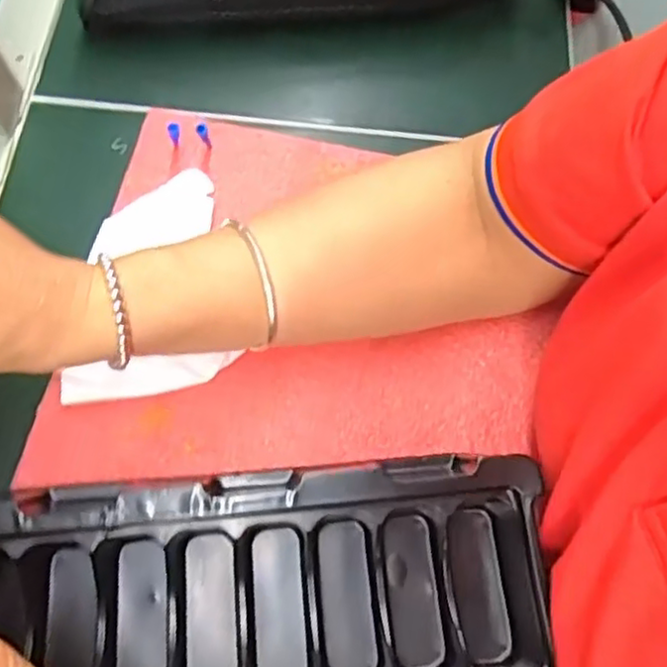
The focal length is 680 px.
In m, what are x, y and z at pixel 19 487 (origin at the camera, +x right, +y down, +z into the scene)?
(-0.150, 0.071, 0.329)

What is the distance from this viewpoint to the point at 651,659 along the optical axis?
236mm

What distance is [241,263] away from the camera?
0.288 meters

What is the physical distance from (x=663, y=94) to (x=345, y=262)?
0.139m

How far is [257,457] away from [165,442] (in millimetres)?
47

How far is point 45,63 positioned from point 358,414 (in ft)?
0.927

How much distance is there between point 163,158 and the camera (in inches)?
14.96

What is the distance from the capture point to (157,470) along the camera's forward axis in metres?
0.339

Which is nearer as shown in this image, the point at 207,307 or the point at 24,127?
the point at 207,307

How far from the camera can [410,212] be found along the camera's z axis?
30.4 cm

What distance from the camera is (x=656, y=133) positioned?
232 millimetres

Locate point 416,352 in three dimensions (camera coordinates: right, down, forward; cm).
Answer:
(4.4, 0.8, 36.5)

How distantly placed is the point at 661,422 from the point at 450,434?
12.8 cm

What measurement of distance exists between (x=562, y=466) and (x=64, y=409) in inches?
9.27

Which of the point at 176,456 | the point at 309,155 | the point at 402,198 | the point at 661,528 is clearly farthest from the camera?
the point at 309,155

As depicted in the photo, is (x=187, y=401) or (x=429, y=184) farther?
(x=187, y=401)

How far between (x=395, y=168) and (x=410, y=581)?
0.643ft

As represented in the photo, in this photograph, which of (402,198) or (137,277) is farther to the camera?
(402,198)

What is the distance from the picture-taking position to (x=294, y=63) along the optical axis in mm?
432

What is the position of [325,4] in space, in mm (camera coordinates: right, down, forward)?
(-5, -210, 408)

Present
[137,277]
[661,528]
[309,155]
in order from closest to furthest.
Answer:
[661,528], [137,277], [309,155]

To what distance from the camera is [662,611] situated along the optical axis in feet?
0.778

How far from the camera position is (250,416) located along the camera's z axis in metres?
0.350
